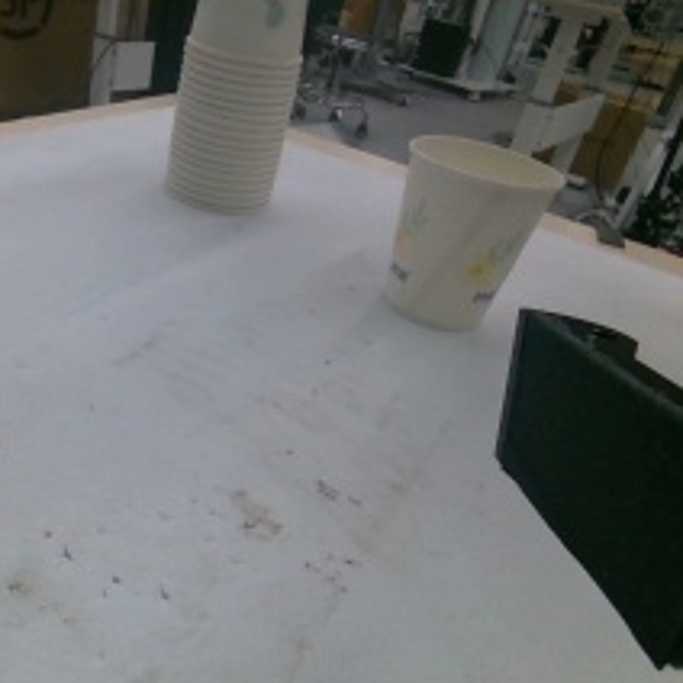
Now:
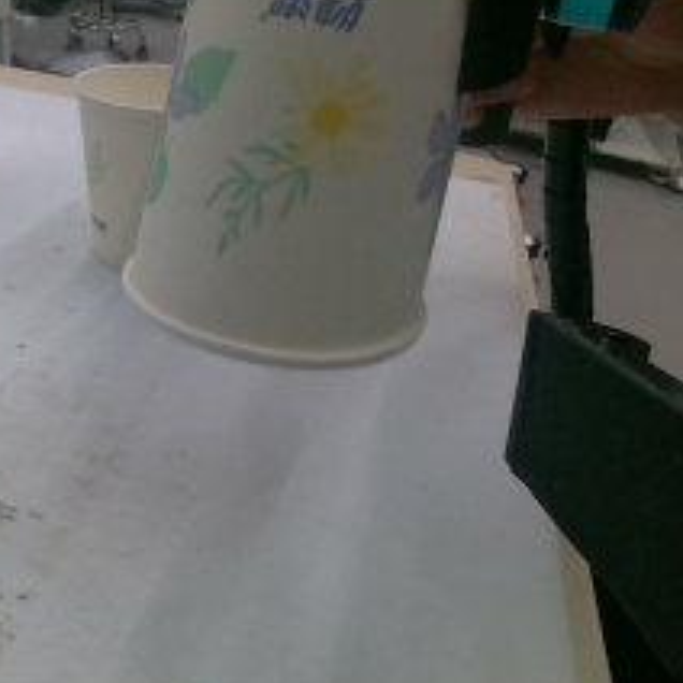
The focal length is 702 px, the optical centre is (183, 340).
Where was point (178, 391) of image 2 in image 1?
[470, 431]
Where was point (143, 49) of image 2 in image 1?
[363, 128]
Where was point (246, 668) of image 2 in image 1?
[553, 676]
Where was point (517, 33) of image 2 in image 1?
moved
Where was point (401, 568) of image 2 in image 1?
out of view
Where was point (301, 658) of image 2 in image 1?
out of view
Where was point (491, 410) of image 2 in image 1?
out of view
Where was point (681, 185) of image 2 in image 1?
out of view
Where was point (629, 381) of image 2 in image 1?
on the gripper
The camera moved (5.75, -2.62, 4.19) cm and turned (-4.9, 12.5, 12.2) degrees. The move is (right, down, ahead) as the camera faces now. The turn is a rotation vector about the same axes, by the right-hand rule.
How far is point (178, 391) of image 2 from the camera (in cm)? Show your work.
In image 1: (470, 431)
Lens distortion: small
Corrected for the turn = (470, 431) rotated by (4.9, -12.5, -12.2) degrees = (309, 324)
Shift in x = 309 - 178 = 131 px
Pixels from centre = 309 - 183 = 126 px
Depth = (focal length * move right - pixels from centre * move ahead) / shift = (702 * 5.75 - 126 * 4.19) / 131 = (4036.5 - 527.94) / 131 = 3508.56 / 131 = 26.8 cm
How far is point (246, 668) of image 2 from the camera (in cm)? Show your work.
In image 1: (553, 676)
Lens distortion: small
Corrected for the turn = (553, 676) rotated by (4.9, -12.5, -12.2) degrees = (415, 520)
Shift in x = 415 - 246 = 169 px
Pixels from centre = 415 - 183 = 232 px
Depth = (focal length * move right - pixels from centre * move ahead) / shift = (702 * 5.75 - 232 * 4.19) / 169 = (4036.5 - 972.08) / 169 = 3064.42 / 169 = 18.1 cm
